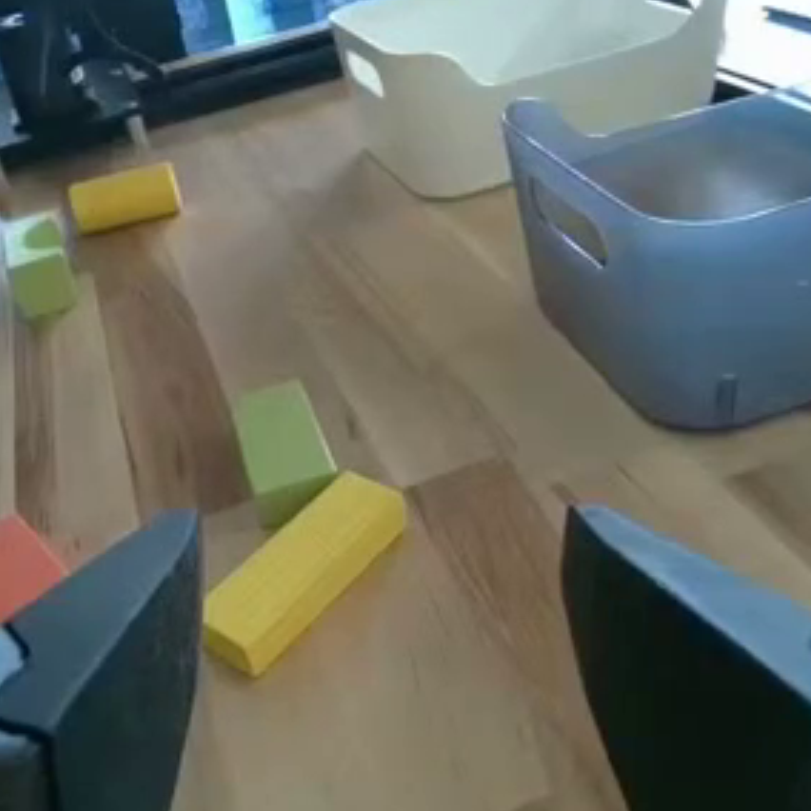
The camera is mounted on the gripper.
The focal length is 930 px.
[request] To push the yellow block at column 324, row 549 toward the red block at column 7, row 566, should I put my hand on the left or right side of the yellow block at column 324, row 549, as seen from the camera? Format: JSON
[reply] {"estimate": "right"}
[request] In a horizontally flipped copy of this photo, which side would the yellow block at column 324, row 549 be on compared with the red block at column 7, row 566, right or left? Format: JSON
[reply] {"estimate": "left"}
